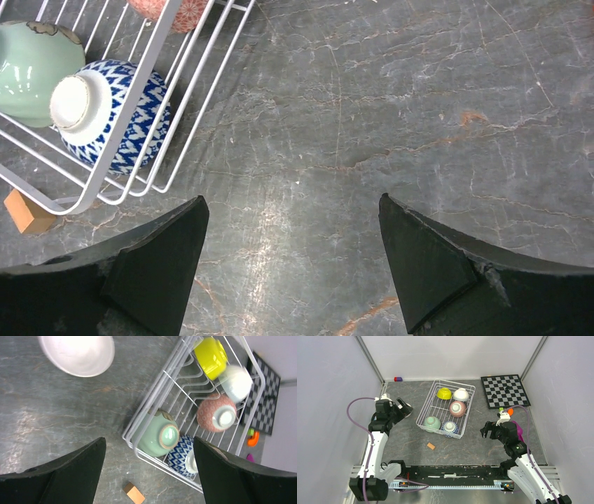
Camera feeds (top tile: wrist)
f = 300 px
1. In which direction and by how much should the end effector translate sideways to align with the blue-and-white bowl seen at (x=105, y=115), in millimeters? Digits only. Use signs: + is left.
+161
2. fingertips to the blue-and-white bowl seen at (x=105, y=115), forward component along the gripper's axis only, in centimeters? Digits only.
11.6
